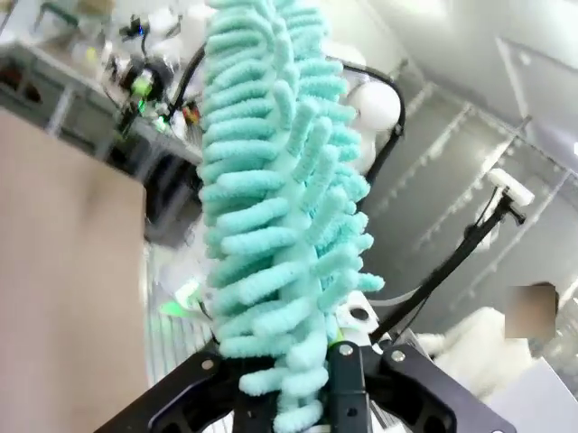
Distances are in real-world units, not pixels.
- Measure the spot at (478, 177) to the spot at (503, 153), straight line. Reply in plain English.
- As the crow flies, the spot at (478, 177) to the spot at (503, 153) is 1.0 feet.
- Report the depth value at the spot at (451, 40). Reply in plain English.
- From where the picture was taken, the spot at (451, 40) is about 6.9 feet away.
- Give an estimate of the distance between the spot at (88, 146) and the spot at (420, 104). Reply in plain English.
- The actual distance between the spot at (88, 146) and the spot at (420, 104) is close to 9.6 feet.
- Estimate how far from the lens the spot at (503, 153) is. Reply in plain English.
- The spot at (503, 153) has a depth from the camera of 7.1 feet.
- Tell me the distance from the viewpoint to the spot at (88, 146). Reply in plain English.
- From the lens, the spot at (88, 146) is about 6.3 feet away.
